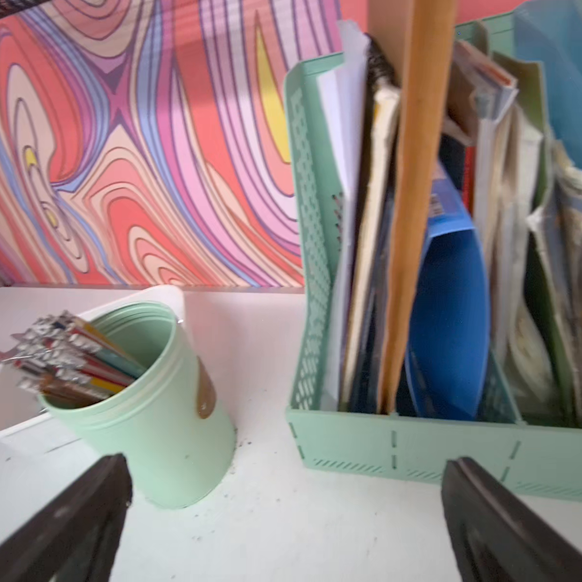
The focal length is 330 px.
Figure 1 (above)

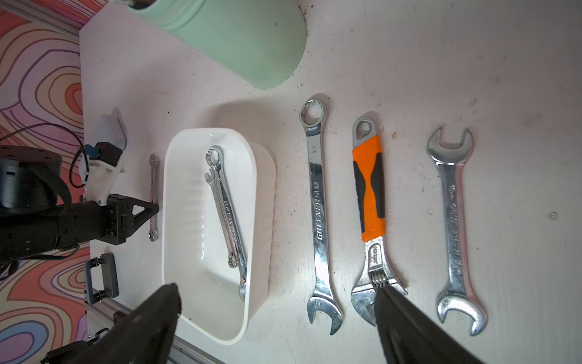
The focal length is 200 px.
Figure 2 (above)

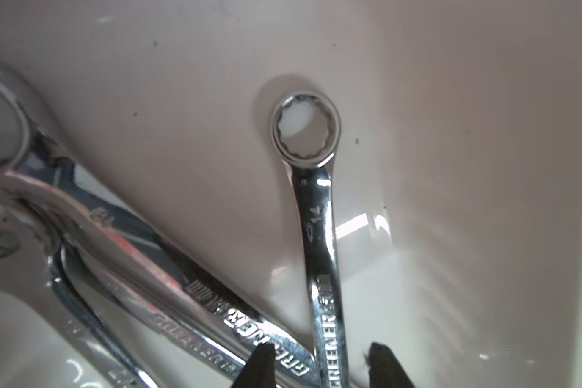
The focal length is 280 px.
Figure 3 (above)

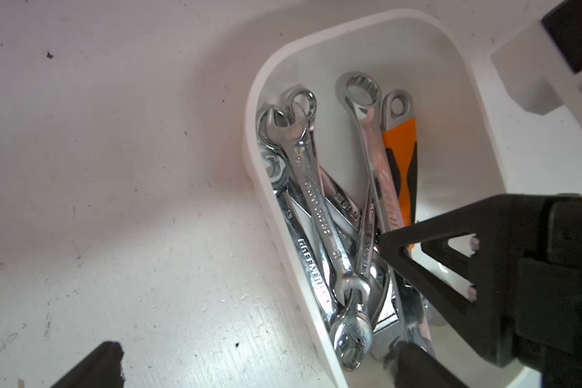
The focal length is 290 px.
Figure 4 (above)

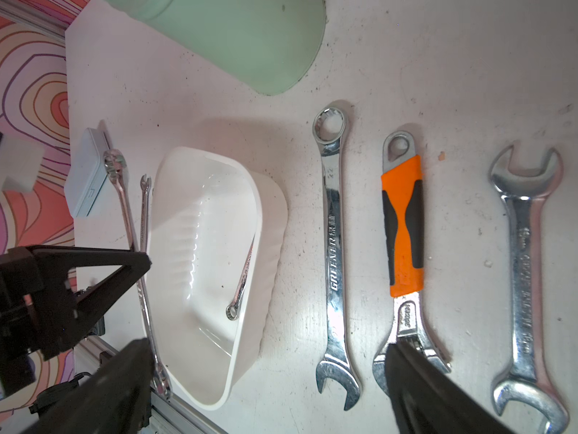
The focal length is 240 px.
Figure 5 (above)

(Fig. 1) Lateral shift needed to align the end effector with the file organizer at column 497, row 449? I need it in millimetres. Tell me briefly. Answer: Something like 141 mm right.
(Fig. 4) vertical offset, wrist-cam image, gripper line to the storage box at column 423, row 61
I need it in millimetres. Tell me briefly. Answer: Nudge it 77 mm up.
